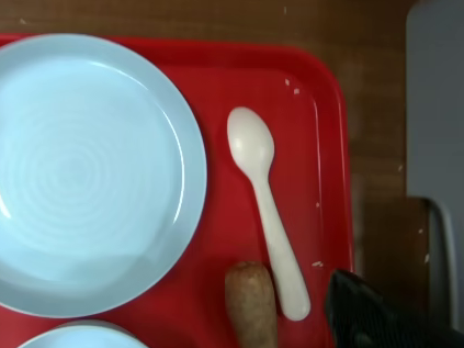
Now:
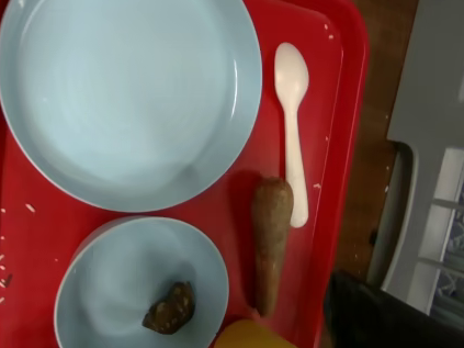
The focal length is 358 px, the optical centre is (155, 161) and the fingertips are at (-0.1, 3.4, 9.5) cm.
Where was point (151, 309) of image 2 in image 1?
out of view
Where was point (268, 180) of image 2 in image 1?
[238, 265]
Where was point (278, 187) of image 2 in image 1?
[246, 274]
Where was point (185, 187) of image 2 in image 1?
[135, 282]
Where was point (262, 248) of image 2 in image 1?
out of view
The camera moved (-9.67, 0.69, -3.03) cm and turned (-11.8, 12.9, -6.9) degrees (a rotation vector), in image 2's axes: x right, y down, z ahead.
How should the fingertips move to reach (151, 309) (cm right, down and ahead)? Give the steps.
Match in image 1: out of view, so can't triangulate
Depth by eye: about 26.9 cm
Right of the camera = (x - centre x) * depth / focal length = (151 - 155) * 26.9 / 358 = -0.3 cm
Down from the camera = (y - centre y) * depth / focal length = (309 - 161) * 26.9 / 358 = 11.1 cm
From the fingertips = (right, down, depth) - fingertips = (-0.3, 11.1, 26.9) - (-0.1, 3.4, 9.5) = (-0.2, 7.7, 17.4) cm
Between the fingers? no
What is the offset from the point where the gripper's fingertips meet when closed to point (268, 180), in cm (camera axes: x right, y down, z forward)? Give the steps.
Match in image 1: (238, 265)
Lens distortion: small
Corrected for the turn = (238, 265) rotated by (11.8, -12.9, 6.9) degrees = (146, 191)
Disparity in x = 146 - 268 = -122 px
Pixels from centre = 146 - 155 = -9 px
Depth = (focal length * move right - pixels from centre * move ahead) / disparity = (358 * (-9.67) - (-9) * (-3.03)) / (-122) = (-3461.86 - 27.27) / (-122) = -3489.13 / (-122) = 28.6 cm
Right of the camera = (x - centre x) * depth / focal length = (268 - 155) * 28.6 / 358 = 9.0 cm
Down from the camera = (y - centre y) * depth / focal length = (180 - 161) * 28.6 / 358 = 1.5 cm
From the fingertips = (right, down, depth) - fingertips = (9.0, 1.5, 28.6) - (-0.1, 3.4, 9.5) = (9.1, -1.9, 19.1) cm
Between the fingers? no
